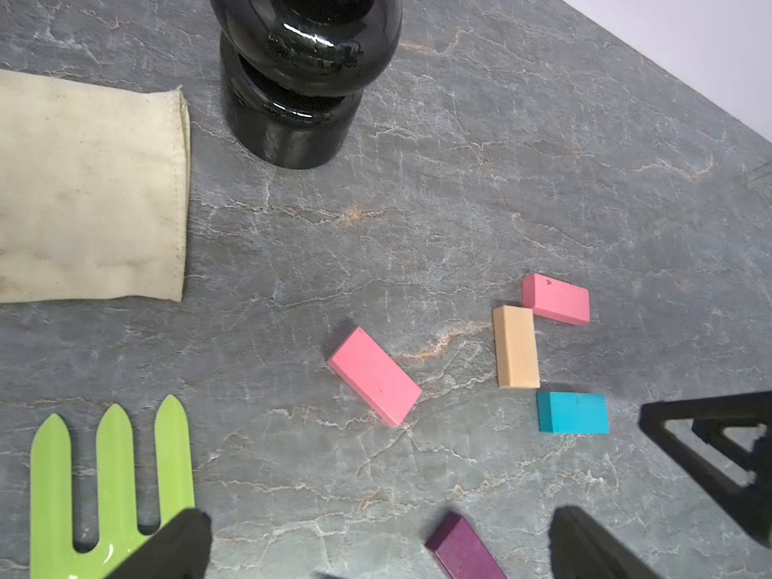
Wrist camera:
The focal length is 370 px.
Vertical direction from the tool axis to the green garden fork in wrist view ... down
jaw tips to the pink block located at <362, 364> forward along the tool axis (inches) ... 5
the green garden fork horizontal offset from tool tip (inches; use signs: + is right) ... -6
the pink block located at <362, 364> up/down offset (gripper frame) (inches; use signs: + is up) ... -2
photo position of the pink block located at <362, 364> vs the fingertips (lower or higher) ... higher
